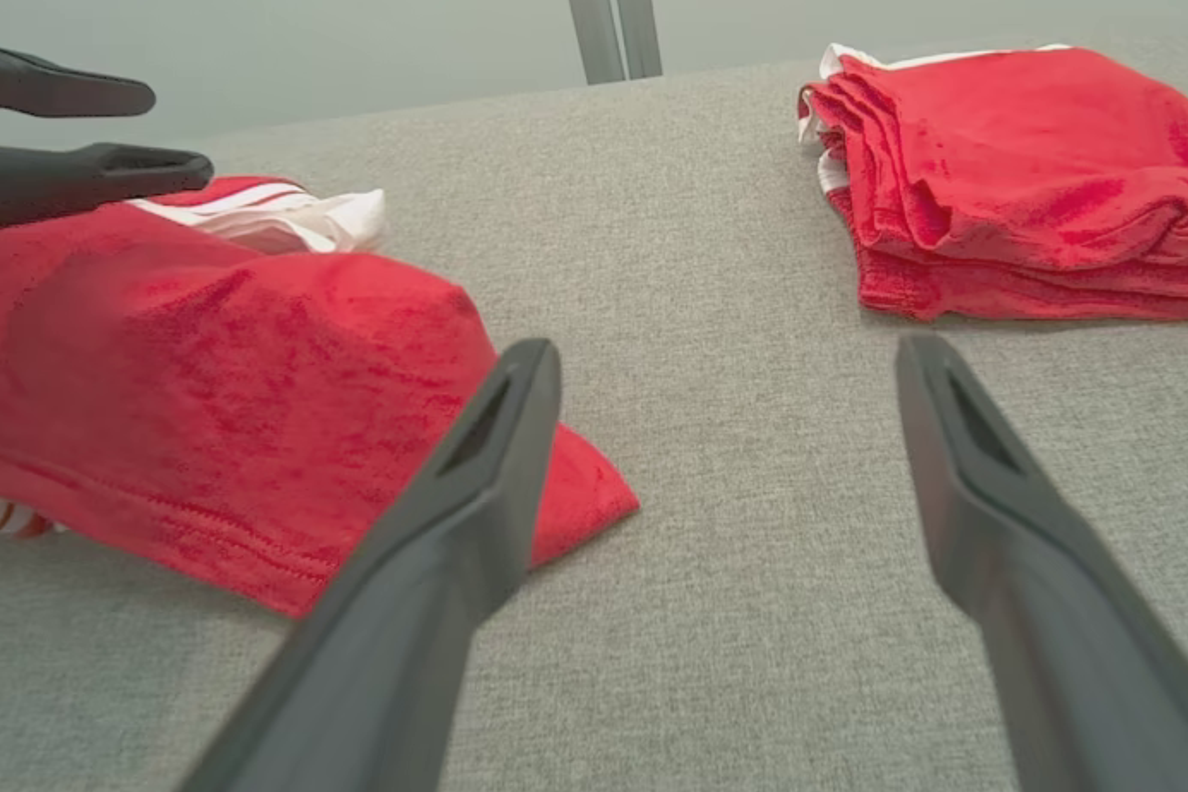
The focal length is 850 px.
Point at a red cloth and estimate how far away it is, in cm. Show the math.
Position in the image: (182, 388)
Edge pixels: (42, 513), (157, 216)
Size in the image = √((157 - 42)² + (513 - 216)²) = 318 px
Physical size ≈ 8.8 cm
Depth = focal length · physical size / size in the image = 850 · 8.8 / 318 = 23.5 cm
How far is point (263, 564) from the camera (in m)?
0.227
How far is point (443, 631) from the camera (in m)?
0.072
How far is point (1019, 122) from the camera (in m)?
0.336
